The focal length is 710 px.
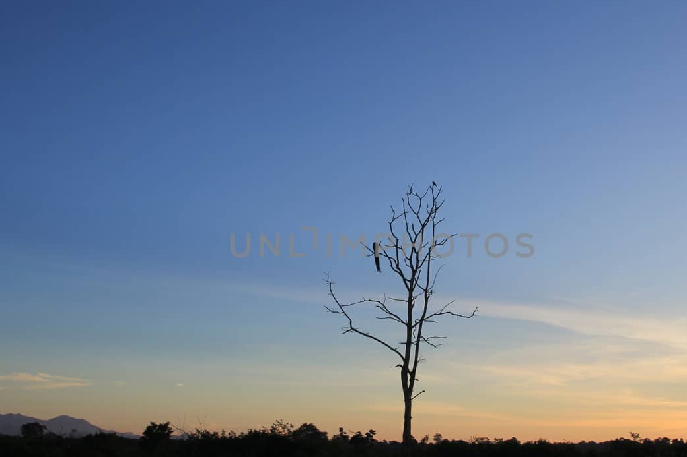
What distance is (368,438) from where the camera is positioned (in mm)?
32049

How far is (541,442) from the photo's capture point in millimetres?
24342

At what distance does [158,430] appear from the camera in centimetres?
2747

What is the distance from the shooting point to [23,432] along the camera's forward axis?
30544mm
